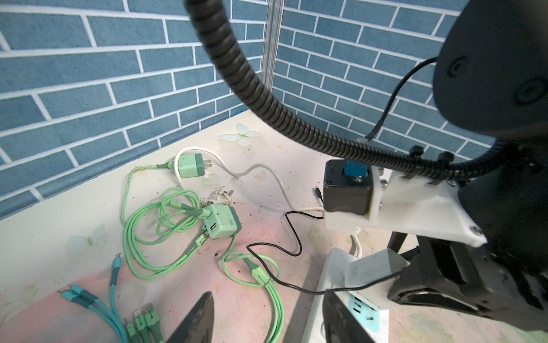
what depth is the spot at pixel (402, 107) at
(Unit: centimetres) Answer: Depth: 52.4 centimetres.
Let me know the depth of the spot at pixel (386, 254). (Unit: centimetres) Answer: 19.0 centimetres, roughly.
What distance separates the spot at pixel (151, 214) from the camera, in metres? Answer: It's 0.308 metres away.
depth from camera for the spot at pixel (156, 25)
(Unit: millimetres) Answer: Looks like 351 millimetres.
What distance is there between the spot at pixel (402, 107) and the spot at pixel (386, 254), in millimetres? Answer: Roughly 497 millimetres in a straight line.
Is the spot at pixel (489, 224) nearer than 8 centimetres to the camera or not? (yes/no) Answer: no
